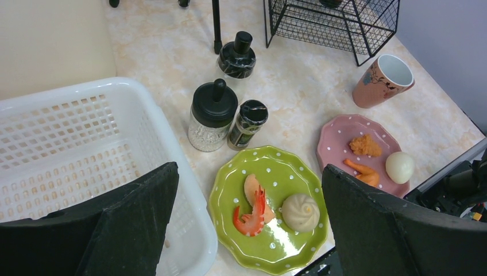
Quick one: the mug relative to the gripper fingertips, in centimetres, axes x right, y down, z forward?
(26.0, -13.7, 31.8)
